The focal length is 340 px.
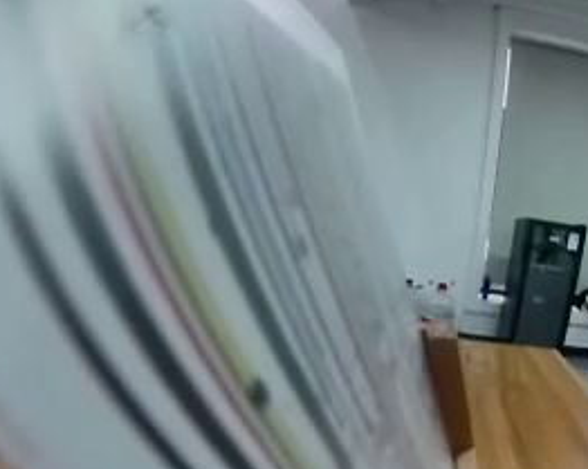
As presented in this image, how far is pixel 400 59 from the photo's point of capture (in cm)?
249.1

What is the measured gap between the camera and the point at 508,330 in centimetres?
196.2

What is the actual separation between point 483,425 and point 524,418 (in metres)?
0.055

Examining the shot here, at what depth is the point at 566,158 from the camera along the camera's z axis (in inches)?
83.45

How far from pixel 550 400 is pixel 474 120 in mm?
2491

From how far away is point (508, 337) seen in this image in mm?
1960

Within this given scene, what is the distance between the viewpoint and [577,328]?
1.970 meters

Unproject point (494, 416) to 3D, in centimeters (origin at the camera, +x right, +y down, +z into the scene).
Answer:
(20.9, 19.4, 28.3)

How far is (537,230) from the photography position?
1.723m

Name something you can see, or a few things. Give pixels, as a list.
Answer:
- card stand (180, 286)

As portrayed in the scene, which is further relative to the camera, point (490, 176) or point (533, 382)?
point (490, 176)

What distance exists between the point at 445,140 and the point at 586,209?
50.34 inches

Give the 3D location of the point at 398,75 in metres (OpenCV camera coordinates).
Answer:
(0.718, -1.247, 2.500)

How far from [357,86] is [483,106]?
961 mm

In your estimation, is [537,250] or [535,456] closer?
[535,456]

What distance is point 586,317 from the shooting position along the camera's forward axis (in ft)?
6.457

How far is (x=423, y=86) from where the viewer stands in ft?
7.996
